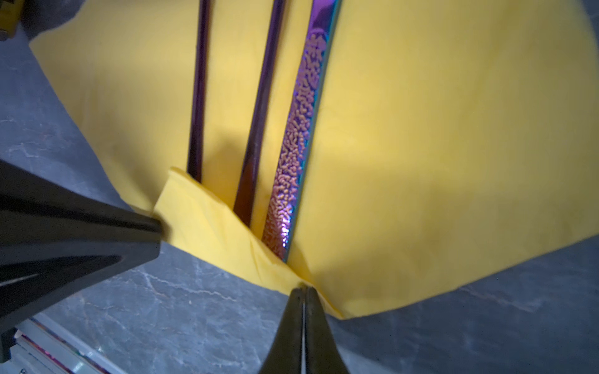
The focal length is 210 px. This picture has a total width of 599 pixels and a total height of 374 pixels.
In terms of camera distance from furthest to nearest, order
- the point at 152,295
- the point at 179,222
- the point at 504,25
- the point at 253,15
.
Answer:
1. the point at 152,295
2. the point at 179,222
3. the point at 253,15
4. the point at 504,25

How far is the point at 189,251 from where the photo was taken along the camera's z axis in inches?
4.56

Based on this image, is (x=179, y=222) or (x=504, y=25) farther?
(x=179, y=222)

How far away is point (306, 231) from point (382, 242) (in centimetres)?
3.2

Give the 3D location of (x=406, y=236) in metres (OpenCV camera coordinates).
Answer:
(0.040, 0.020, 0.081)

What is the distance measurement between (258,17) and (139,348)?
21.5 centimetres

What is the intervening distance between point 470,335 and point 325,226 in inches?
2.65

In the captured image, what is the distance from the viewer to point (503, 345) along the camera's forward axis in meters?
0.078

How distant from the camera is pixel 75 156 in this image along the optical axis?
0.145 m

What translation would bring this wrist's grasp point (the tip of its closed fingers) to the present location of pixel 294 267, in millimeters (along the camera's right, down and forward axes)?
(-3, -12, 4)

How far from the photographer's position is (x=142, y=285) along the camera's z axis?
0.465ft

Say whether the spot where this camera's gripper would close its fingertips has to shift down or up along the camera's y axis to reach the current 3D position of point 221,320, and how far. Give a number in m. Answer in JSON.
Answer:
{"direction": "down", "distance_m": 0.027}

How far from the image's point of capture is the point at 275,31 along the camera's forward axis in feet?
0.279

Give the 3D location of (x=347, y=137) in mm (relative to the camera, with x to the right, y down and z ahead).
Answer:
(18, -16, 83)

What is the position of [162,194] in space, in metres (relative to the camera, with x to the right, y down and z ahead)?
(-0.073, 0.007, 0.110)

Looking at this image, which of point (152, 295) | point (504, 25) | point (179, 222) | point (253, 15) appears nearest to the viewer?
point (504, 25)

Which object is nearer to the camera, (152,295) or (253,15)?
(253,15)

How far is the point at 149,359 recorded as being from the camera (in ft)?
0.496

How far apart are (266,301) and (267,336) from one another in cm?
2.0

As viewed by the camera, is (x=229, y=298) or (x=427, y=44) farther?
(x=229, y=298)

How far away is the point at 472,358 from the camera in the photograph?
82 mm

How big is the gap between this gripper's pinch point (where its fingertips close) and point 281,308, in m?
0.020

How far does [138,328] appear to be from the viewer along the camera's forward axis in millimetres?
150

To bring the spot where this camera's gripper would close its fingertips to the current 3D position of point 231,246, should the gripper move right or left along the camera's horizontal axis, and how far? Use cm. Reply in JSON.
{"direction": "left", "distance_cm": 3.4}

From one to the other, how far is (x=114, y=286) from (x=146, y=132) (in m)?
0.116

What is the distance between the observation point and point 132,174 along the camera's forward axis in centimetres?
12.4

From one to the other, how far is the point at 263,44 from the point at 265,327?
130mm
